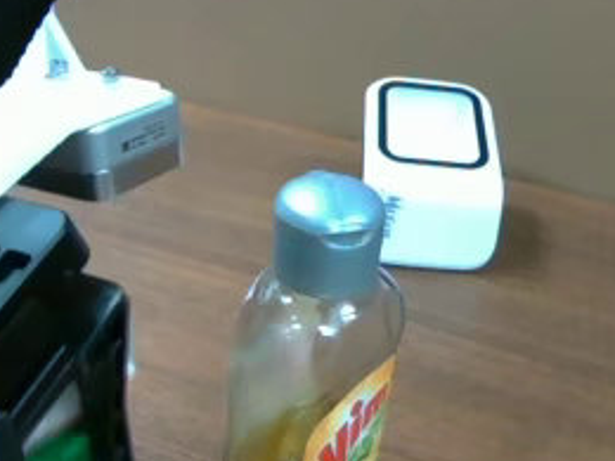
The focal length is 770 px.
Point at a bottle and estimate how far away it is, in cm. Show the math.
Location: (322, 308)
Edge pixels: (230, 382), (387, 407)
Apparent size = √((387 − 230)² + (407 − 382)²) = 159 px
Real size ≈ 4.6 cm
Distance = focal length × real size / apparent size = 770 × 4.6 / 159 = 22.3 cm
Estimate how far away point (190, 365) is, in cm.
38.3
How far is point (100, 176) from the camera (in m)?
0.21
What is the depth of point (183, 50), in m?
0.69
